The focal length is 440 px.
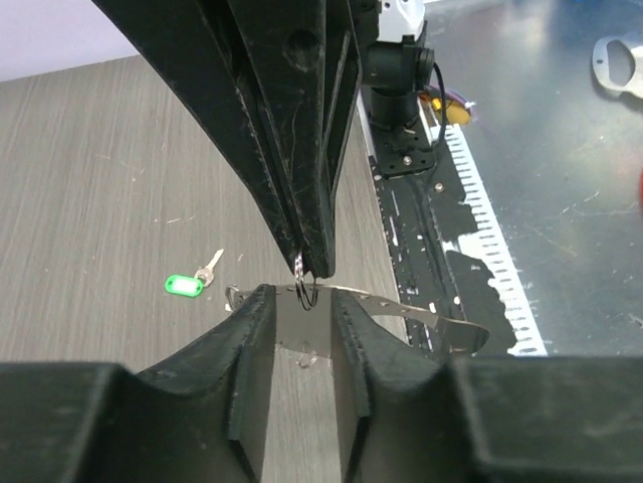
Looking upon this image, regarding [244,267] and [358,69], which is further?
[244,267]

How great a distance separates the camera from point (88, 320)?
506 millimetres

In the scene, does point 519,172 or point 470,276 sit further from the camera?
point 519,172

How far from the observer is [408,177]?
1.818 ft

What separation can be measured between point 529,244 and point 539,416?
0.504m

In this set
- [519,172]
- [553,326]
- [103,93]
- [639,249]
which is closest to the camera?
[553,326]

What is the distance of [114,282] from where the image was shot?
0.529 meters

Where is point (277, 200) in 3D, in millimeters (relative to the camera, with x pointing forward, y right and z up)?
(127, -13, 12)

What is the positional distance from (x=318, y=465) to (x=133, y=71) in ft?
2.264

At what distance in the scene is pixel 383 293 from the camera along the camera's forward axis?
1.577 feet

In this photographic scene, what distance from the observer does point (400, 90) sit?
52.0cm

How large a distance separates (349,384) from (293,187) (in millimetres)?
56

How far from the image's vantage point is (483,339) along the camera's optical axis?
1.414 ft

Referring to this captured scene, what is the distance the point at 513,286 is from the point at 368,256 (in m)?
0.158

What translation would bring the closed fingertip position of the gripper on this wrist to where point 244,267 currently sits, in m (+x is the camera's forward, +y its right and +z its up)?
(0.369, -0.085, -0.012)

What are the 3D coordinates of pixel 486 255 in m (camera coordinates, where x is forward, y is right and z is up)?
(0.488, 0.183, -0.015)

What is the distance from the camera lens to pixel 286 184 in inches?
4.86

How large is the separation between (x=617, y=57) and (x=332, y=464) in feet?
2.130

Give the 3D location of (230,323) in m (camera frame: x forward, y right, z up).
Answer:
(0.106, -0.022, -0.020)

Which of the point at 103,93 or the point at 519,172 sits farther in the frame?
the point at 103,93

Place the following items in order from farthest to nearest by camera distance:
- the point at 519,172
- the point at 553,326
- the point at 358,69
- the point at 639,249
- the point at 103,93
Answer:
the point at 103,93 → the point at 519,172 → the point at 639,249 → the point at 553,326 → the point at 358,69

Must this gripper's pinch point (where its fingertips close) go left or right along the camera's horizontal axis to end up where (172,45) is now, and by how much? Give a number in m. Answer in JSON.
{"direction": "left", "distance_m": 0.026}

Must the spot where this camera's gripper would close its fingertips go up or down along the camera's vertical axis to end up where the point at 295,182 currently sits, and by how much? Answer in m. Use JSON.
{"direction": "up", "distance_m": 0.035}

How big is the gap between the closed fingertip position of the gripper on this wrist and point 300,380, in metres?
0.318

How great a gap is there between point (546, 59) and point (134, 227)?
0.627m

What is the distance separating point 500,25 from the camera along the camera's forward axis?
26.99 inches

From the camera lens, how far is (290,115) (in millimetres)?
108
